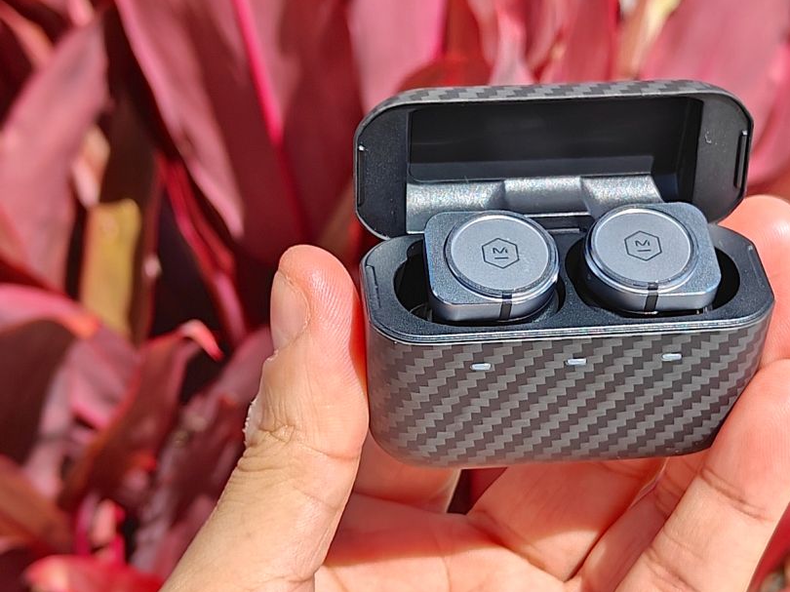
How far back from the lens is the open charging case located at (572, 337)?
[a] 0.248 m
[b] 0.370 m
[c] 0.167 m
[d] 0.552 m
a
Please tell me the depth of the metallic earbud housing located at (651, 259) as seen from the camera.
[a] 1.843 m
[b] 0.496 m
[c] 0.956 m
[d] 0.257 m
d
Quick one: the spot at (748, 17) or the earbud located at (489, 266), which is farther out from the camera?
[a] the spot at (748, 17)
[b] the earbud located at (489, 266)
a
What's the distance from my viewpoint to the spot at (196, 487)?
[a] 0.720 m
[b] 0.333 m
b
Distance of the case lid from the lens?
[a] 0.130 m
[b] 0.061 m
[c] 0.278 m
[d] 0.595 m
c
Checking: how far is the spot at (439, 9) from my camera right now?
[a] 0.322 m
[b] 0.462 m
a
